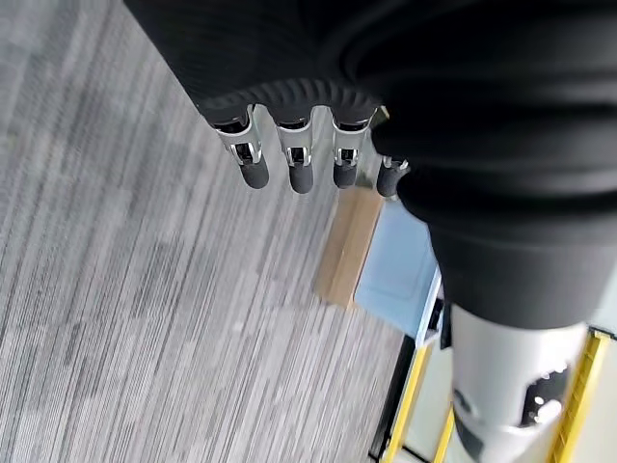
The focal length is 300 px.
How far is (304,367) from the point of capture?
107.8 cm

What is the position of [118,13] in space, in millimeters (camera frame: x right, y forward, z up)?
(-289, 440, 344)

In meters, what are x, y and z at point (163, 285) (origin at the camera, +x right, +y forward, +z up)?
(-0.303, 0.604, -0.072)

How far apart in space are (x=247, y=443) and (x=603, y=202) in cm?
113.1

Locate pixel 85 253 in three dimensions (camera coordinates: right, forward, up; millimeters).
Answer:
(-371, 489, -7)

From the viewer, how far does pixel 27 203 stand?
1.381 ft

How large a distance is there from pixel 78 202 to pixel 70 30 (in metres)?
0.235

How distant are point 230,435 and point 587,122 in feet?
3.466

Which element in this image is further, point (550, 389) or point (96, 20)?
point (96, 20)

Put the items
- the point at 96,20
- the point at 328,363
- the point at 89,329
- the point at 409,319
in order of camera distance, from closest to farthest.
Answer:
the point at 96,20, the point at 89,329, the point at 409,319, the point at 328,363

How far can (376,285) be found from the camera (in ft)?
3.098

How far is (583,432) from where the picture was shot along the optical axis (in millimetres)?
1355

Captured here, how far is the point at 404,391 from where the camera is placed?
180.0 cm

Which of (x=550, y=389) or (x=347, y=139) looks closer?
(x=550, y=389)

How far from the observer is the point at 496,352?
0.066 meters

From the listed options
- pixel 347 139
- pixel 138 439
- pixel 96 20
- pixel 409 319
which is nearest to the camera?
pixel 347 139

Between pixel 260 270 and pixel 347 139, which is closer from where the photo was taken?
pixel 347 139

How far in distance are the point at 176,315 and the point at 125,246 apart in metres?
0.192

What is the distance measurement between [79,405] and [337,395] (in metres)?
1.017

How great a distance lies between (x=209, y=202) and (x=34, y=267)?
295 millimetres

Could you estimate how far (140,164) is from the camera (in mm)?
515

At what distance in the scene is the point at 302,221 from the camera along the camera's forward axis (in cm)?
85.7

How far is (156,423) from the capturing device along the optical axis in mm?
689
